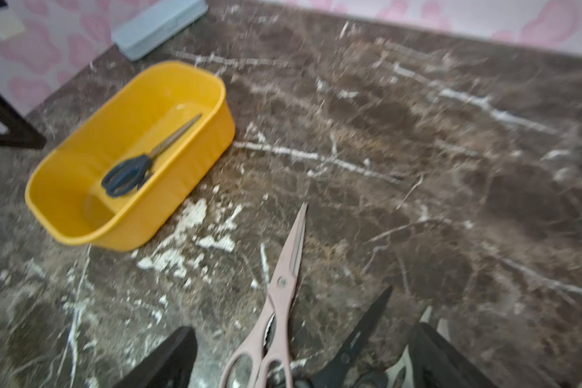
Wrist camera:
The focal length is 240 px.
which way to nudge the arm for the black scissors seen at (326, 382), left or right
right
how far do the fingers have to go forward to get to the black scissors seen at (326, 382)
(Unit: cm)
5.6 cm
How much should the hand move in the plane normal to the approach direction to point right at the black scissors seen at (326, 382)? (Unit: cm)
2.2 cm right, 13.1 cm down
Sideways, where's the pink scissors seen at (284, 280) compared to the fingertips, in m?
0.017 m left
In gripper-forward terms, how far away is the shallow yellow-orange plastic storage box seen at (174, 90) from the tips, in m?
0.346 m
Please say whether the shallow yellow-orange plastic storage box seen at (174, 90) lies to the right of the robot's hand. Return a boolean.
false
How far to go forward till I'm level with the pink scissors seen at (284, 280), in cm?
12.0 cm
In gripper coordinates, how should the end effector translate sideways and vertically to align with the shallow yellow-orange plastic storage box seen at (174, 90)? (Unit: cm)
20.2 cm left, 7.4 cm up
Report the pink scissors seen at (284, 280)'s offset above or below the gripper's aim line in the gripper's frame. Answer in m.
0.083 m down
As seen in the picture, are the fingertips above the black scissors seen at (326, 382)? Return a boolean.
true
